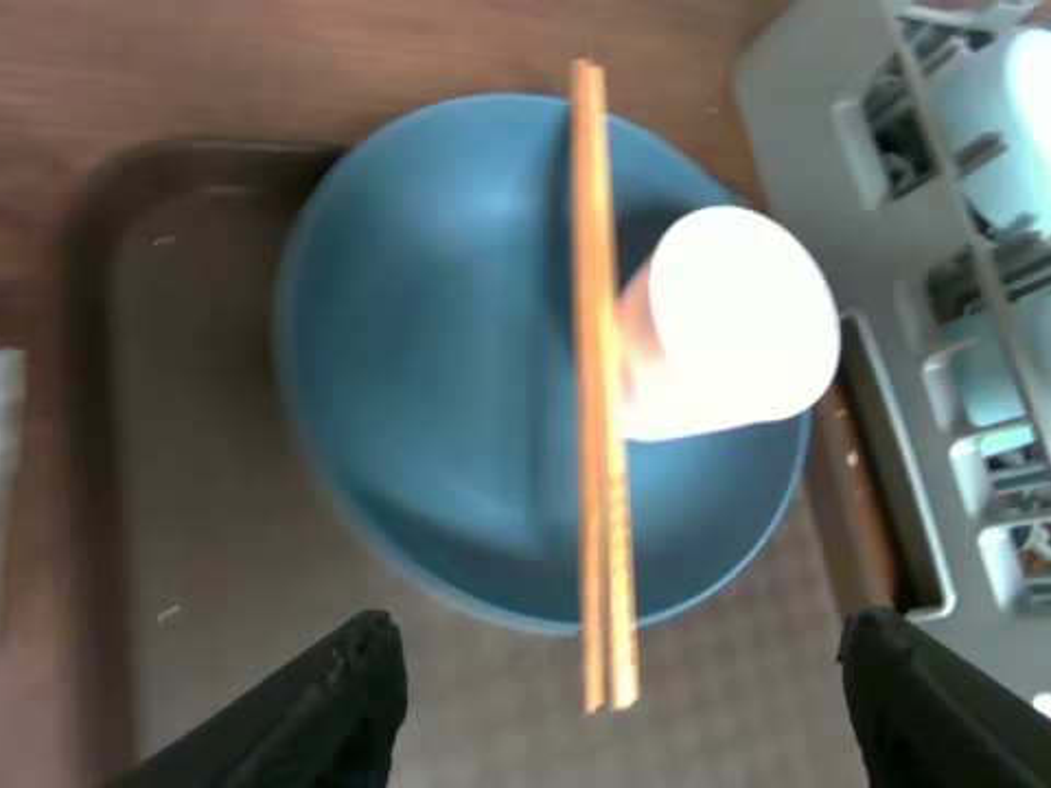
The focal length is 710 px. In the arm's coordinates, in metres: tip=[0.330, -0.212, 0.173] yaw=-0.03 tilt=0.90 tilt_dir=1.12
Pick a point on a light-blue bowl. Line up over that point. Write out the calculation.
Light-blue bowl: at (425, 362)
Where the gripper would land: (379, 642)
Error right in the picture ≈ 0.005 m
Error up in the picture ≈ 0.102 m
Picture right, in the arm's axes = (cos(yaw), sin(yaw)) = (cos(-0.03), sin(-0.03)) = (1.000, -0.030)
Picture up, in the arm's axes = (-sin(yaw), cos(yaw)) = (0.030, 1.000)
Move = error right × picture right + error up × picture up = 0.005 × (1.000, -0.030) + 0.102 × (0.030, 1.000) = (0.008, 0.102) m
New position = tip + move = (0.330, -0.212) + (0.008, 0.102) = (0.338, -0.110) m
Length of the move = √(0.008² + 0.102²) = 0.102 m
Lined up before moving (within 0.02 m)? 0.102 ≥ 0.02, so no
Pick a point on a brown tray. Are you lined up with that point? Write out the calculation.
Brown tray: at (231, 570)
Where the gripper would land: (379, 642)
Error right in the picture ≈ -0.049 m
Error up in the picture ≈ 0.022 m
Picture right, in the arm's axes = (cos(yaw), sin(yaw)) = (cos(-0.03), sin(-0.03)) = (1.000, -0.030)
Picture up, in the arm's axes = (-sin(yaw), cos(yaw)) = (0.030, 1.000)
Move = error right × picture right + error up × picture up = -0.049 × (1.000, -0.030) + 0.022 × (0.030, 1.000) = (-0.048, 0.023) m
New position = tip + move = (0.330, -0.212) + (-0.048, 0.023) = (0.282, -0.189) m
Length of the move = √((-0.048)² + 0.023²) = 0.053 m
Lined up (within 0.02 m)? 0.053 ≥ 0.02, so no
